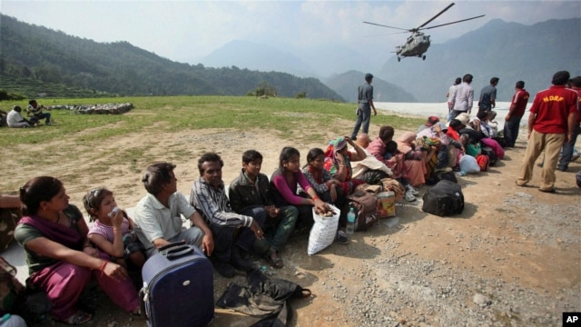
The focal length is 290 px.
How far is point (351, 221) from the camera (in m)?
3.951
